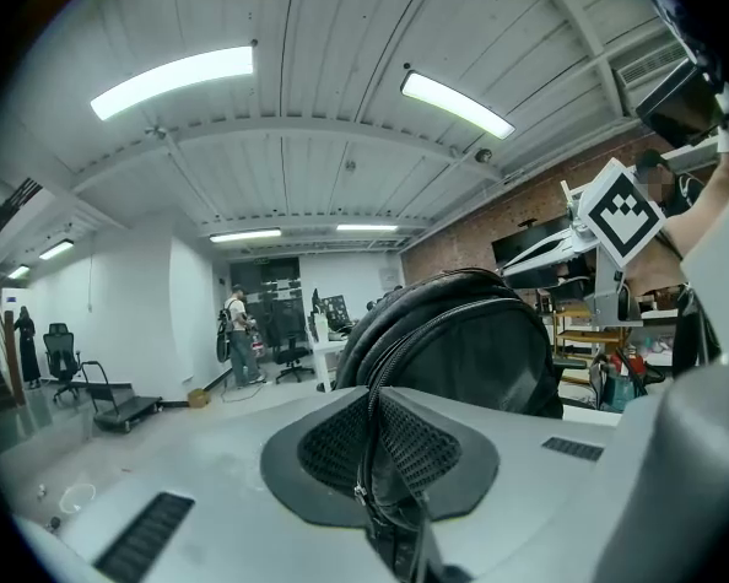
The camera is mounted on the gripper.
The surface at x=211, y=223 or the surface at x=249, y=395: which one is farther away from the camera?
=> The surface at x=211, y=223 sits farther back.
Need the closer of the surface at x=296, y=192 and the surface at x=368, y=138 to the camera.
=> I'd say the surface at x=368, y=138.
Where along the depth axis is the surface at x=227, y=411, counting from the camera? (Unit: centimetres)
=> I'd say 178 cm.
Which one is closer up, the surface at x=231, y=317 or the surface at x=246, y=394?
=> Should be the surface at x=246, y=394.
